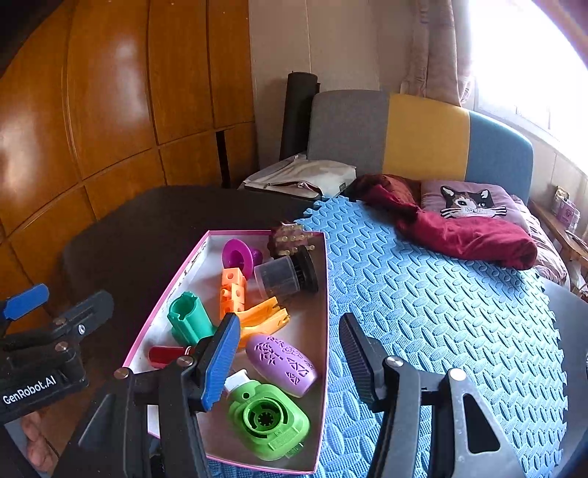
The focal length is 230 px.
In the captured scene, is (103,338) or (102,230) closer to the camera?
(103,338)

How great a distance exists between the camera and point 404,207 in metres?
0.40

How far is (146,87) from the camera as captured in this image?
1.992 ft

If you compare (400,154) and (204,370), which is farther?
(400,154)

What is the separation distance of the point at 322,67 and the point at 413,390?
144.3 cm

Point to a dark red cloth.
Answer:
[459,235]

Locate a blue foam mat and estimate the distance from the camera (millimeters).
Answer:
(441, 313), 235 millimeters

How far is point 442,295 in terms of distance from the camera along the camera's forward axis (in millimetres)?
259

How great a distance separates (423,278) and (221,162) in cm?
119.9

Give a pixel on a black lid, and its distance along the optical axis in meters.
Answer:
[307, 270], 0.240 meters

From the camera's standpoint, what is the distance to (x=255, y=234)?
344 millimetres

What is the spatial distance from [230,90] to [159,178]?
2.278ft

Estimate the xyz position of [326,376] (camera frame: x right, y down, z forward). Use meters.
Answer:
(0.030, 0.095, 0.160)

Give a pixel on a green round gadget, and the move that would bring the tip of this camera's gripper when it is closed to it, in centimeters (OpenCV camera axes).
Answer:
(268, 419), offset (-1.6, 8.2, 0.3)

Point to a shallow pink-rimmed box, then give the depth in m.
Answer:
[165, 294], 0.244 m

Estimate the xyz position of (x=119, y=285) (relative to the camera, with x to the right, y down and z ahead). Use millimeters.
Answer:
(-310, 53, 325)

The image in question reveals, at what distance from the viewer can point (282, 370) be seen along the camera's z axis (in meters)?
0.17

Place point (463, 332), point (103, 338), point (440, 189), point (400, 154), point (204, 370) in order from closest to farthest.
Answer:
point (204, 370), point (463, 332), point (103, 338), point (440, 189), point (400, 154)

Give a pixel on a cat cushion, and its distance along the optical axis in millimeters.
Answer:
(467, 200), 582 millimeters

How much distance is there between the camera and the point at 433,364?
0.602 ft

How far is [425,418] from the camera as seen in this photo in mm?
139

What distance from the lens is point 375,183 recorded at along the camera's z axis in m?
0.63

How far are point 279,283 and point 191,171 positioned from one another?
3.414 feet
